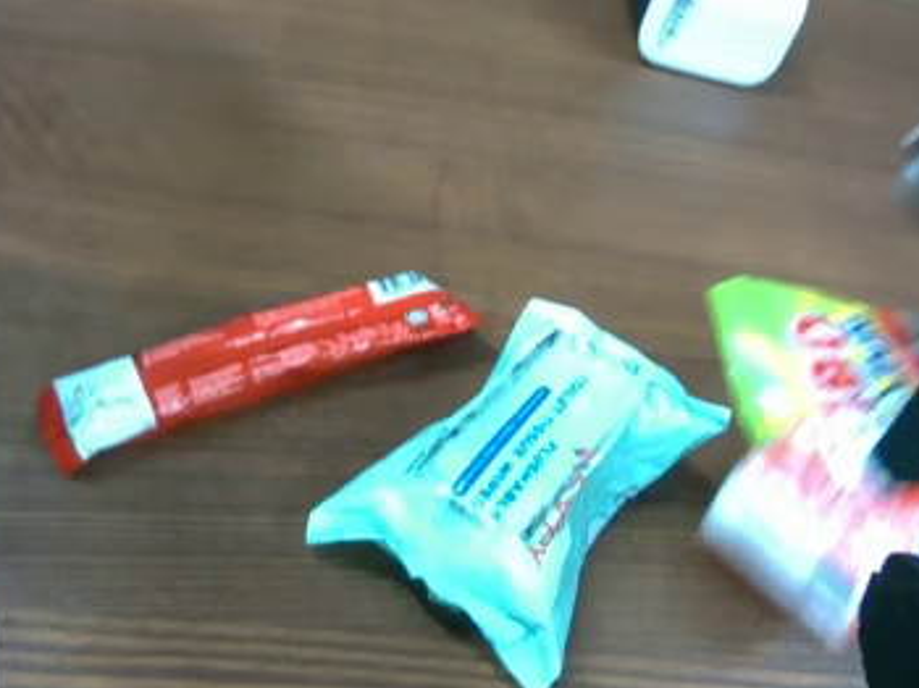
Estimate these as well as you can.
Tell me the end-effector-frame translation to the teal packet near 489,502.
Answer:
right 0.018 meters; down 0.090 meters; forward 0.127 meters
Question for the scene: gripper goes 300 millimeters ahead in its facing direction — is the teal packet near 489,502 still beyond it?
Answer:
no
